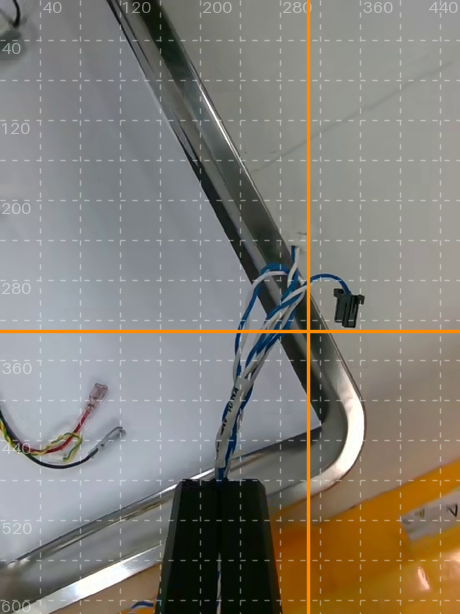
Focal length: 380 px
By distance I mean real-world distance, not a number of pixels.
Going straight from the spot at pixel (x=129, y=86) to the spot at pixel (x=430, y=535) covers 26.7 cm.
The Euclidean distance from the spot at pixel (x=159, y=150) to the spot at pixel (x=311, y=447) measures 17.7 cm.
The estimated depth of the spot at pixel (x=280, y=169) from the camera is 20.2 cm.
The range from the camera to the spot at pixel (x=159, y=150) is 20.0 cm.
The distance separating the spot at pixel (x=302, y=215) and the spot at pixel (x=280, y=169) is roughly 2.7 cm.
